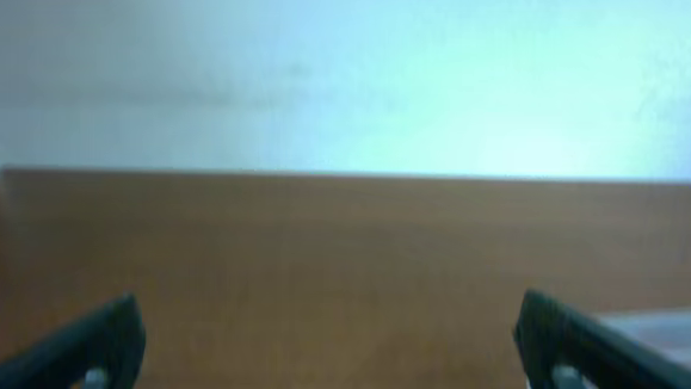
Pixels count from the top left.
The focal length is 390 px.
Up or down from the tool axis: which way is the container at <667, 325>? down
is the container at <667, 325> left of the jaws no
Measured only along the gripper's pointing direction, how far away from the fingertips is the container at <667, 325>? 10.8 cm
